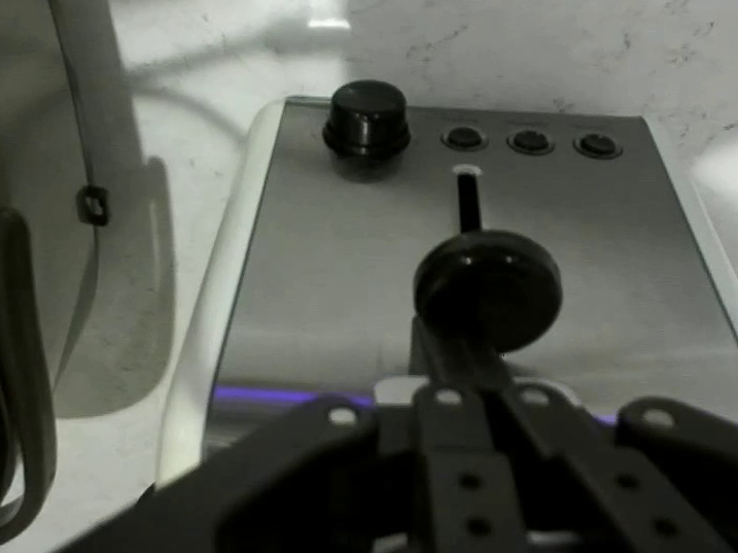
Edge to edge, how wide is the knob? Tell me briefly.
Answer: About 2.7 cm across.
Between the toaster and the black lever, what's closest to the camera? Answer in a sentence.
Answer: That would be the black lever.
